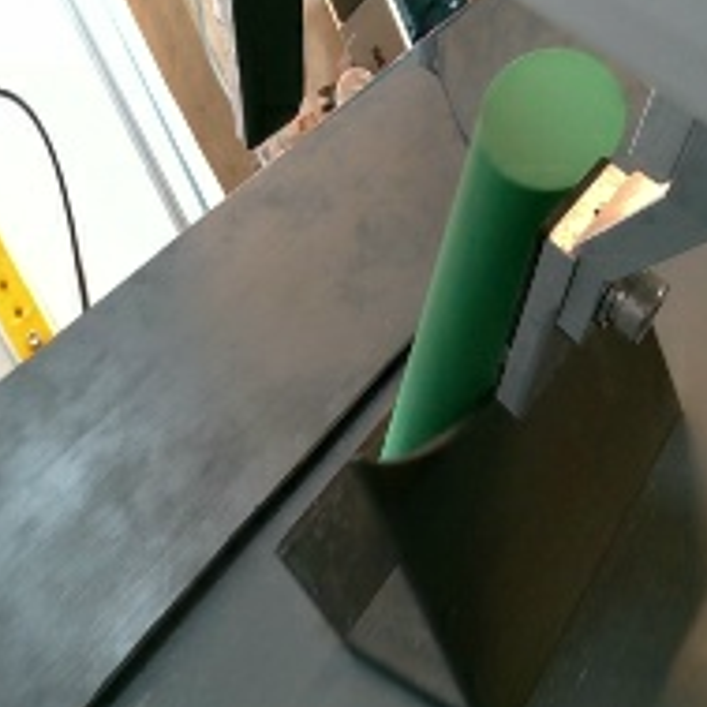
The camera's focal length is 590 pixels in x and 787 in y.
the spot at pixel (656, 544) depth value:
18.0 cm
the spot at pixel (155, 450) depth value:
38.7 cm
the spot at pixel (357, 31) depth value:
294.1 cm
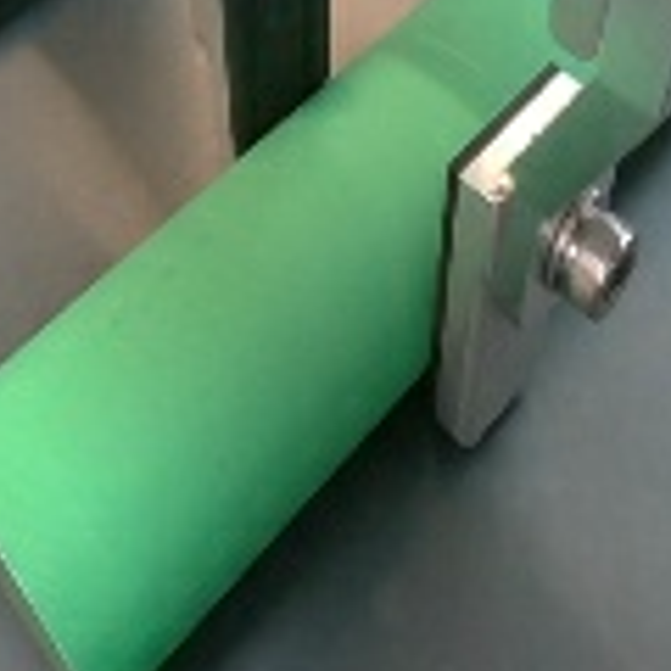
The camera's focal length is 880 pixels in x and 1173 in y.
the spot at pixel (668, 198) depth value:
16.9 cm
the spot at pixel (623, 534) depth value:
13.5 cm
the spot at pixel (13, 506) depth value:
10.8 cm
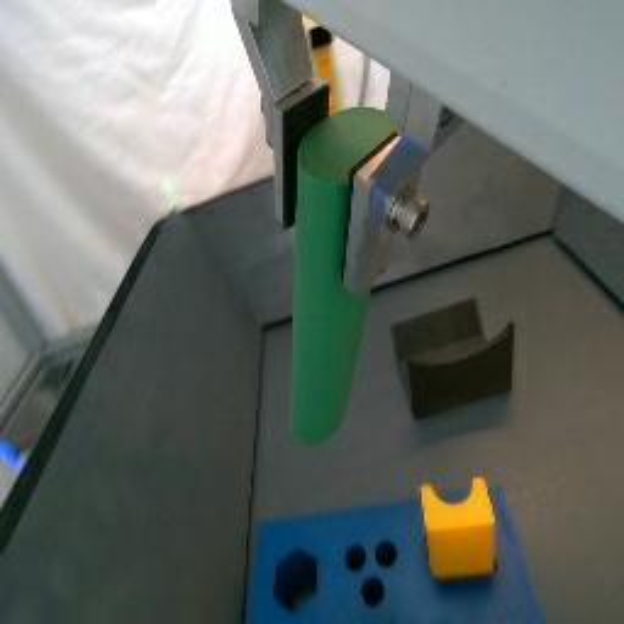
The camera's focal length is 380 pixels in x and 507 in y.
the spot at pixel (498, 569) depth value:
29.6 cm
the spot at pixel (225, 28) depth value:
67.2 cm
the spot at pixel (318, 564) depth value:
33.8 cm
